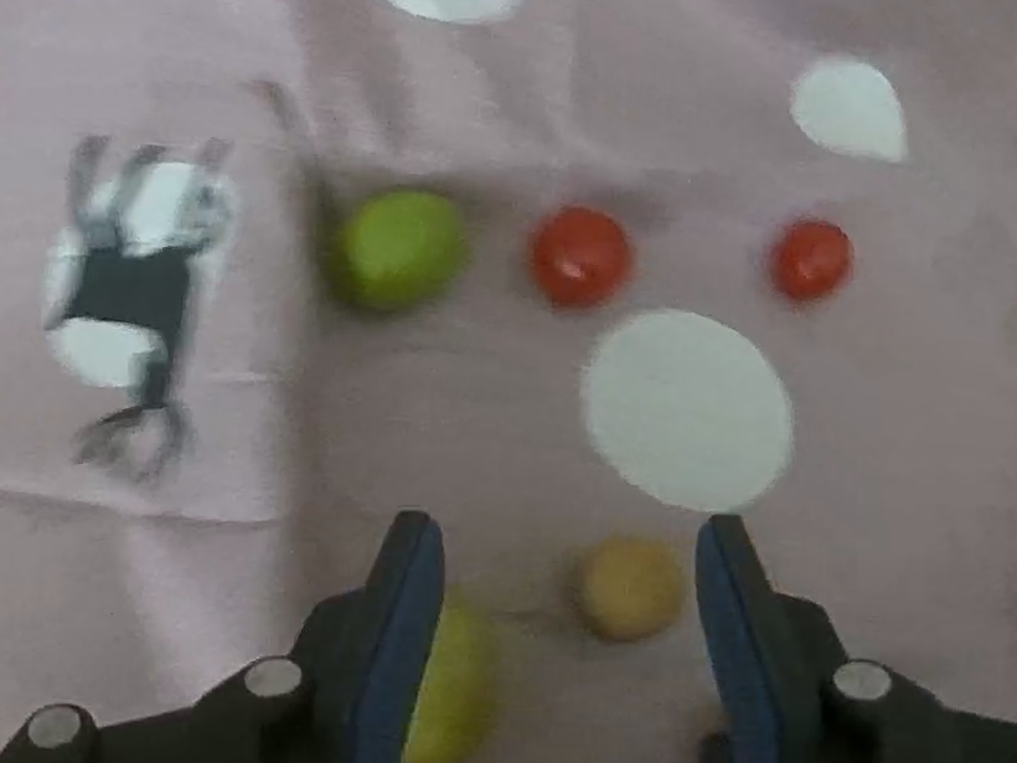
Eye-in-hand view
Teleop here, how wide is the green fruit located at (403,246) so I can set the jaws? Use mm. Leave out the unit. 41
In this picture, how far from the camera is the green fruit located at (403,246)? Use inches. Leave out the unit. 8.3
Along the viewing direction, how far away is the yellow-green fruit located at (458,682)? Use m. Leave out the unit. 0.145
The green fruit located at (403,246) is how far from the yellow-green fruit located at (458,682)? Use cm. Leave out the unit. 12.0
